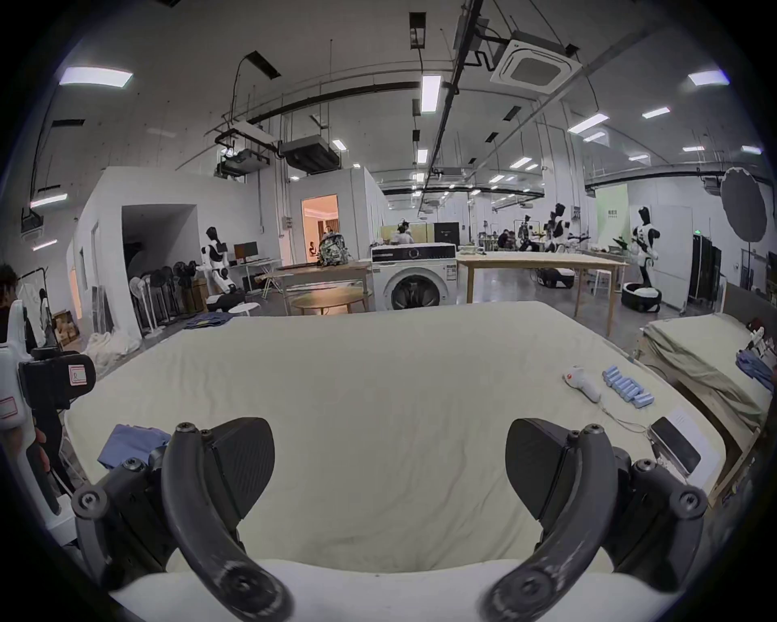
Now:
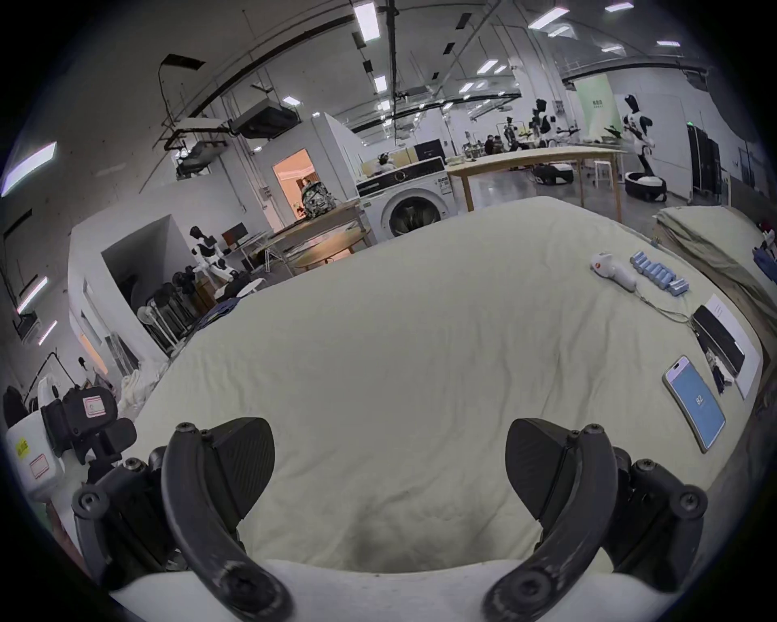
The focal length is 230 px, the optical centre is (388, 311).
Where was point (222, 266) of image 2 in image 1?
[224, 276]
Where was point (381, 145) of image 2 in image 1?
[404, 213]
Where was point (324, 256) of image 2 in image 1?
[322, 304]
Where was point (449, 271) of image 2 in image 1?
[434, 356]
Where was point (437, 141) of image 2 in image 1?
[456, 224]
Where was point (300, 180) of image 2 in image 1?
[321, 222]
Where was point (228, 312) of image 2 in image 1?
[219, 324]
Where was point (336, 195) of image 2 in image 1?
[351, 251]
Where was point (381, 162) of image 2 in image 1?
[400, 230]
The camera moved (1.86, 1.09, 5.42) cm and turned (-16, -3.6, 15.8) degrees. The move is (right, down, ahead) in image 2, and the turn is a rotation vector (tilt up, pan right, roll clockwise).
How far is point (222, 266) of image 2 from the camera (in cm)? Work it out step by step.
In image 1: (224, 276)
Lens distortion: too large to triangulate
Depth by eye ≈ 331.9 cm
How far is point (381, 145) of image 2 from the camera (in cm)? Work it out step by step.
In image 1: (404, 213)
Lens distortion: too large to triangulate
Depth by eye ≈ 699.9 cm
